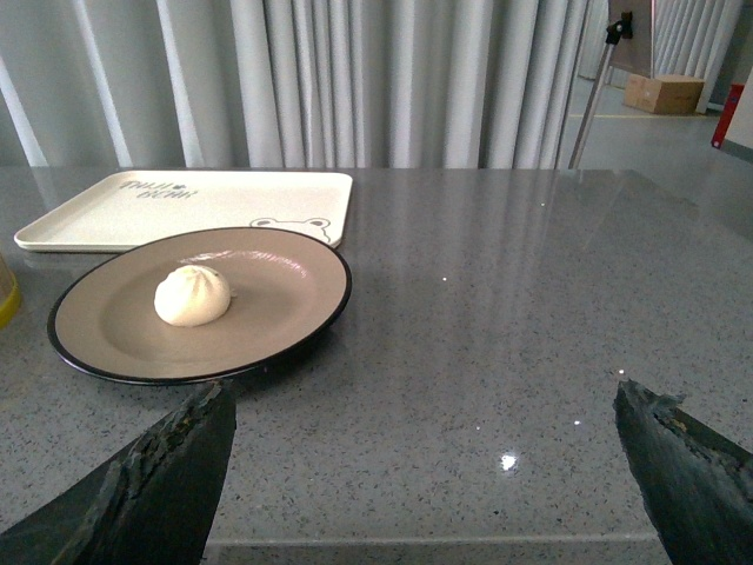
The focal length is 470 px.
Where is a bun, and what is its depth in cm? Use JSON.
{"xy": [194, 296], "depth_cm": 35.8}
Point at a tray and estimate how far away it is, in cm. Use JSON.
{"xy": [141, 211], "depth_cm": 63.1}
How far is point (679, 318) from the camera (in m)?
0.418
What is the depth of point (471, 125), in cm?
77.5
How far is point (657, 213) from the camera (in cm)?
65.2
